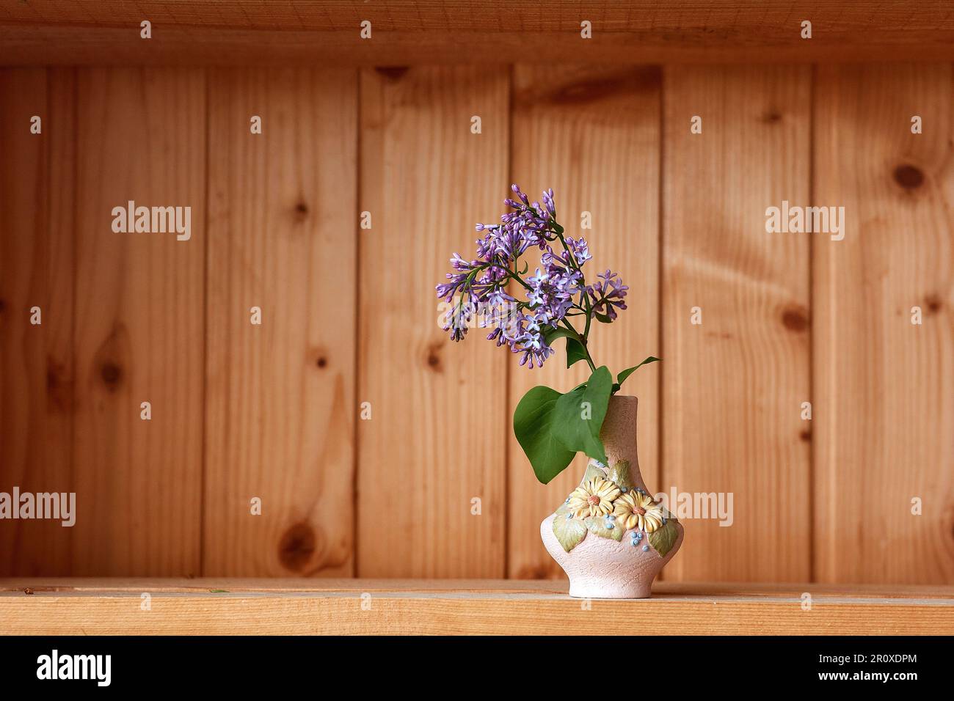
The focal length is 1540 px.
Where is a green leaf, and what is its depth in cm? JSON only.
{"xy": [541, 433], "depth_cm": 85.8}
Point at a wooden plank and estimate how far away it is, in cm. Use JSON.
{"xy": [737, 319], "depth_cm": 98.2}
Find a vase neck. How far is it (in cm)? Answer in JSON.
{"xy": [622, 435], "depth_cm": 86.5}
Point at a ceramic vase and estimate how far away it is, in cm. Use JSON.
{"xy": [613, 520], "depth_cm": 83.9}
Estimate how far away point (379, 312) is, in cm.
98.8
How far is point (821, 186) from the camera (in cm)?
98.7
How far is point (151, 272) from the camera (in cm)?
98.8
